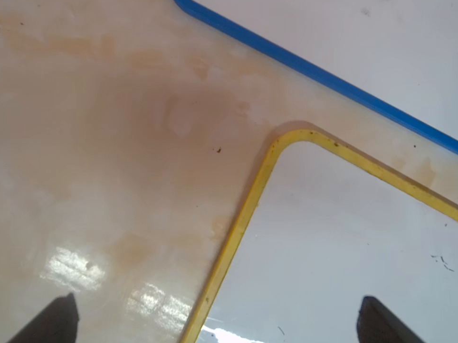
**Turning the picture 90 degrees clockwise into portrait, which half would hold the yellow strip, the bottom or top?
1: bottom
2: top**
1

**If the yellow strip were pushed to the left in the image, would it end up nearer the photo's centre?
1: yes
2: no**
1

